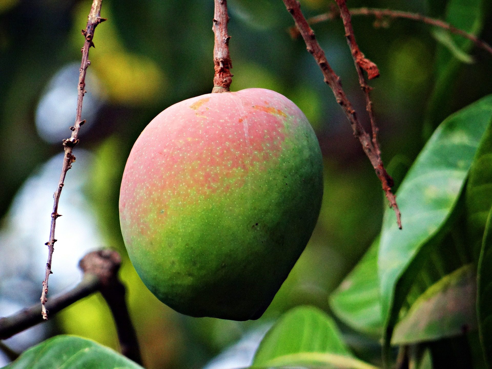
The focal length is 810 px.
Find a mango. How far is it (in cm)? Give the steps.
Location: (222, 201)
Edge pixels: (182, 313), (261, 88)
Apparent span = sqrt((261 - 182)**2 + (313 - 88)**2) = 238 px
Physical span ~ 10.2 cm
Distance from the camera = focal length * physical span / apparent span = 810 * 10.2 / 238 = 34.7 cm
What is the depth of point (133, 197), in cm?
35.9
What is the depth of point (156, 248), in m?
0.35
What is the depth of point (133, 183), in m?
0.36
